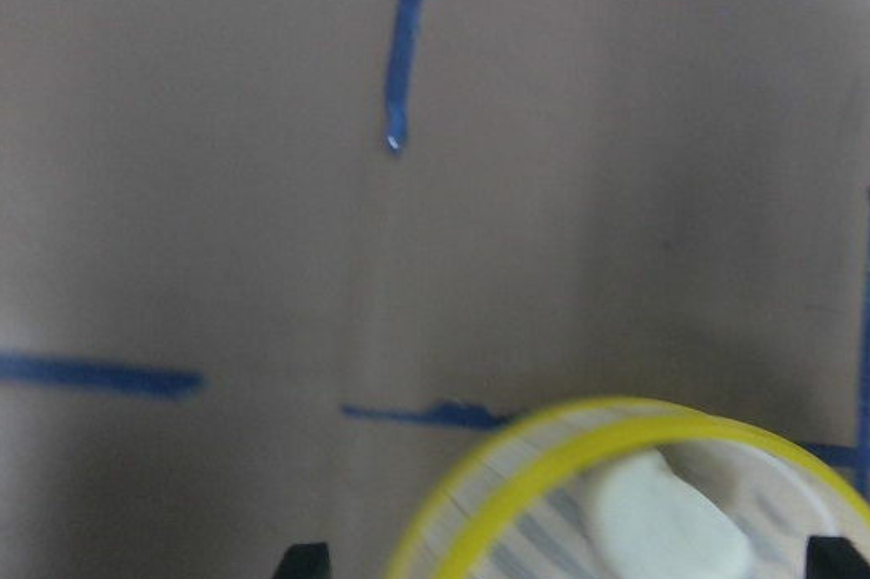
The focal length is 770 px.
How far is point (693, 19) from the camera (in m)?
0.357
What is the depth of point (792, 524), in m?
0.276
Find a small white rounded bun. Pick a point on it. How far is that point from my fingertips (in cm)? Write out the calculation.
Where the fingertips would meet: pixel (562, 562), depth ≈ 16.0 cm
Small white rounded bun: pixel (655, 531), depth ≈ 25.7 cm
Forward = object depth - fingertip depth = 25.7 - 16.0 = 9.7 cm
Right of the fingertips ≈ 3.8 cm
Down from the fingertips ≈ 2.5 cm
Total distance = √(forward² + right² + down²) = √(9.7² + 3.8² + 2.5²) = 10.7 cm
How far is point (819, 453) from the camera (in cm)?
37.2
